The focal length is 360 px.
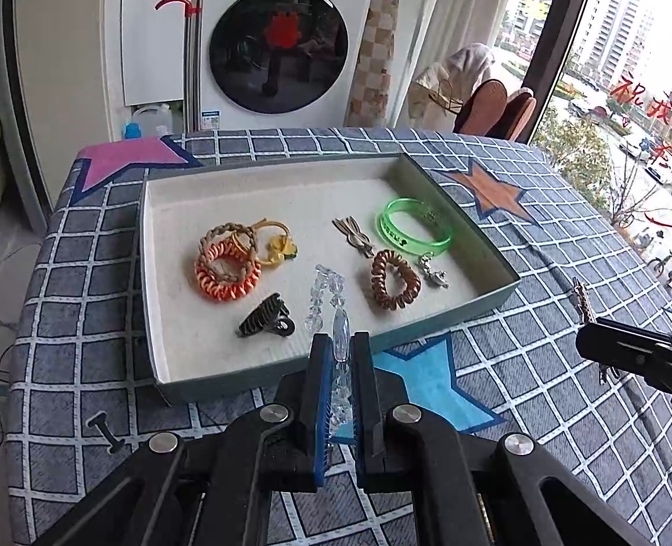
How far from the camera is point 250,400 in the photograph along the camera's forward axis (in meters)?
0.215

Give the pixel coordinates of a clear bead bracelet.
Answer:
[330, 302]

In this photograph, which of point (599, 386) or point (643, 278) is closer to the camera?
point (599, 386)

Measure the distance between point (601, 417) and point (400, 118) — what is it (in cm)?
123.5

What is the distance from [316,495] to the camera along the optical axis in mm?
180

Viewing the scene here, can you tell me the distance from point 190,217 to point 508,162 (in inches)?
19.81

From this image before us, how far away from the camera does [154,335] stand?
205mm

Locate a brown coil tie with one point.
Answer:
(394, 278)

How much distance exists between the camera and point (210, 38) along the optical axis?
927 millimetres

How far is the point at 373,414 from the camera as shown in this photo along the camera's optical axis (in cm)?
8.1

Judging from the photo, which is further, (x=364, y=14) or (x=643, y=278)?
(x=364, y=14)

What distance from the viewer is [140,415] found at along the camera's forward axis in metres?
0.191

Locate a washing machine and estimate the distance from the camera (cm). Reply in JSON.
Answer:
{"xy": [281, 40], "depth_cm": 101.9}

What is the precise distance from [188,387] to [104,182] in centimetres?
28.1

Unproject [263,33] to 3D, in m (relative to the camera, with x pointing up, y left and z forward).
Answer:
(0.790, 0.245, 0.978)

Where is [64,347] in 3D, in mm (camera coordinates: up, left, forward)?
(-59, 200, 205)

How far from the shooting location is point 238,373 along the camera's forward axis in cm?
19.1

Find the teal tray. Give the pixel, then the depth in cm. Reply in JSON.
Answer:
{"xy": [261, 367], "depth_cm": 19.5}

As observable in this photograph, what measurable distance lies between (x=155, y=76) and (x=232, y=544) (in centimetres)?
132.6

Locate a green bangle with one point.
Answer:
[414, 226]

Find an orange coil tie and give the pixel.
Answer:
[226,270]

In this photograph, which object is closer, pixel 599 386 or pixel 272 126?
pixel 599 386

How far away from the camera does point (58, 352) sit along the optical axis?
0.660 feet
